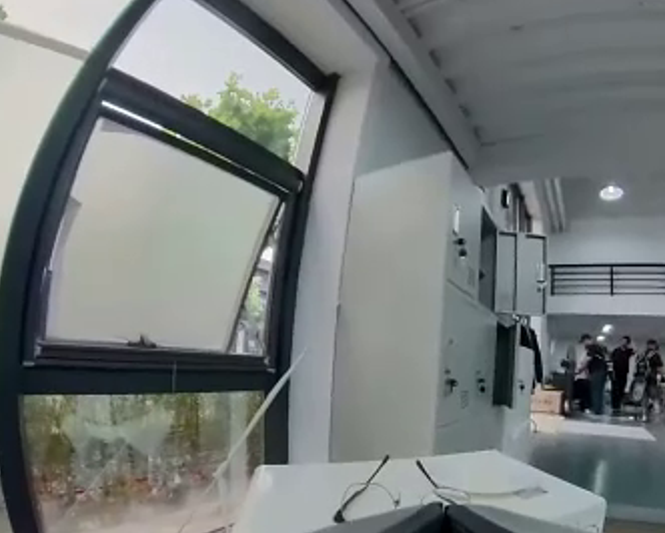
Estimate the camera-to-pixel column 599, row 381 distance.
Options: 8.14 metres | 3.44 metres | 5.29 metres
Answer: 3.44 metres
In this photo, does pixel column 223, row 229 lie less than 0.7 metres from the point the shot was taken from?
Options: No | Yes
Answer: No
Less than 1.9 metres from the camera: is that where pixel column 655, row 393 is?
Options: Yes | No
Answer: No
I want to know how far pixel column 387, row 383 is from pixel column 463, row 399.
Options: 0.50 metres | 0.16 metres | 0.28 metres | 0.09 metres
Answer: 0.28 metres
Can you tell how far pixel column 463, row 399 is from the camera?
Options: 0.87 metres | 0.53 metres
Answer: 0.87 metres
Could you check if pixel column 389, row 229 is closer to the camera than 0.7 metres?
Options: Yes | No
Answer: No
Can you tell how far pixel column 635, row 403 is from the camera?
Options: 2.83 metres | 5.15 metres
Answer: 2.83 metres
